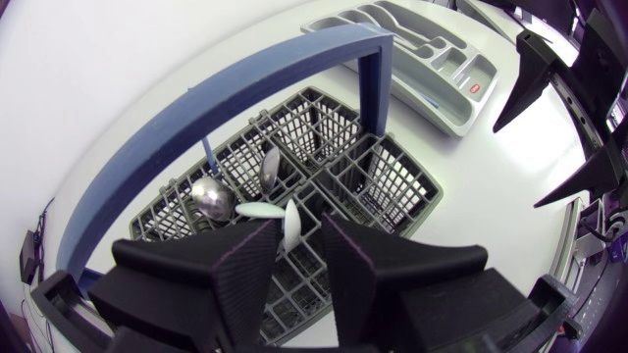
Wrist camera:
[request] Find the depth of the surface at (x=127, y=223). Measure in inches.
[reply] Close to 11.0 inches.
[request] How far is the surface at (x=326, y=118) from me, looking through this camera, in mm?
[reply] Close to 178 millimetres.
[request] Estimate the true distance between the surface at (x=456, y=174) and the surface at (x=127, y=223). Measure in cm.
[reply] About 52.4 centimetres apart.
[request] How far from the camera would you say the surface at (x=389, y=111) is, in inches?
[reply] 12.8 inches from the camera.
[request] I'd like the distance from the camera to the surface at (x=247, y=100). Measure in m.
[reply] 0.063 metres from the camera.
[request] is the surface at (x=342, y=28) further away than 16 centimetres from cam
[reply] nope
